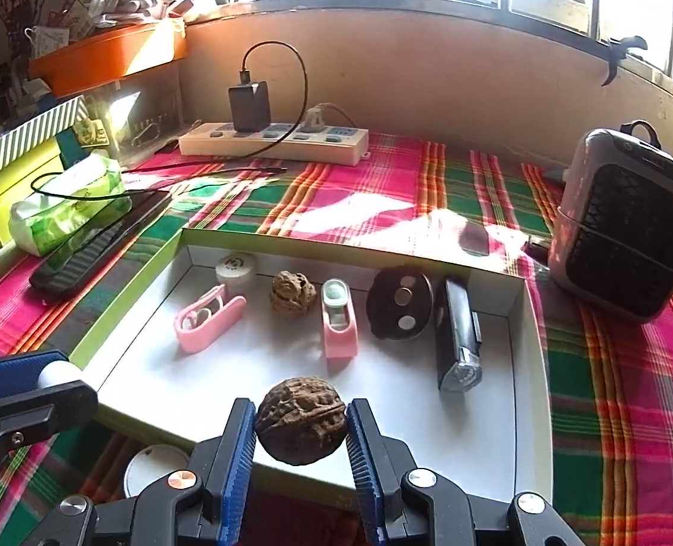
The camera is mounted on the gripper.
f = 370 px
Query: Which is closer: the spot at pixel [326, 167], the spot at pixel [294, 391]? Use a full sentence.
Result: For the spot at pixel [326, 167] versus the spot at pixel [294, 391], closer to the camera is the spot at pixel [294, 391].
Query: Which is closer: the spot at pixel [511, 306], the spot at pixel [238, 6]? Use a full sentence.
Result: For the spot at pixel [511, 306] versus the spot at pixel [238, 6], closer to the camera is the spot at pixel [511, 306].
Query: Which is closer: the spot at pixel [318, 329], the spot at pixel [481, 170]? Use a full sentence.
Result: For the spot at pixel [318, 329] versus the spot at pixel [481, 170], closer to the camera is the spot at pixel [318, 329].
